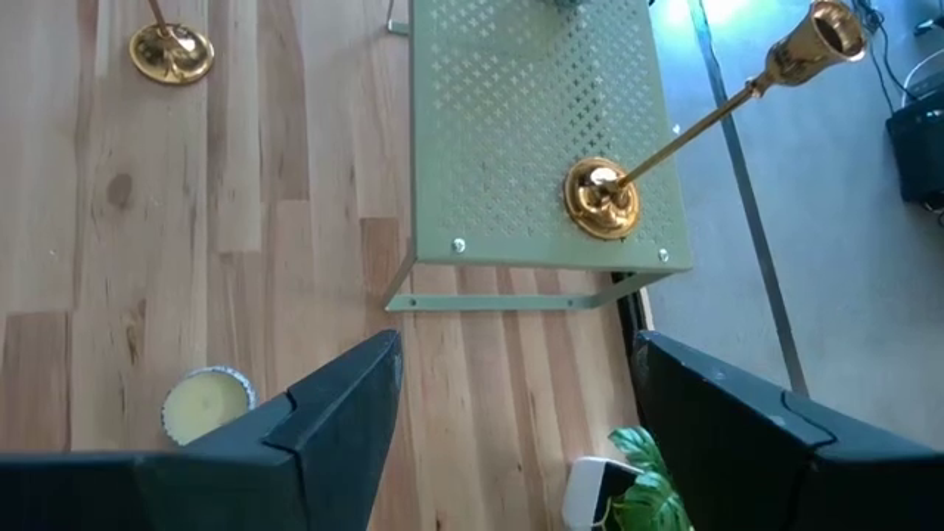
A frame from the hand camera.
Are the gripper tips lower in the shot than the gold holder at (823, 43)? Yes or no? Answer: Yes.
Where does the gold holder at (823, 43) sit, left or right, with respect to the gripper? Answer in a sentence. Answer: The gold holder at (823, 43) is positioned to the gripper's right.
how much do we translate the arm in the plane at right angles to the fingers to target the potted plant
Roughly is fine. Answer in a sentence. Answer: For a straight-on approach to the potted plant, shift the end effector 0.09m to the right and 0.27m down.
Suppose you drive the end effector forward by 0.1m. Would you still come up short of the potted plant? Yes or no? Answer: yes
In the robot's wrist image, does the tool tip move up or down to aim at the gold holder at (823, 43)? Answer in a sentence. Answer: From the wrist cam's viewpoint, getting the tool on the gold holder at (823, 43) means going up.
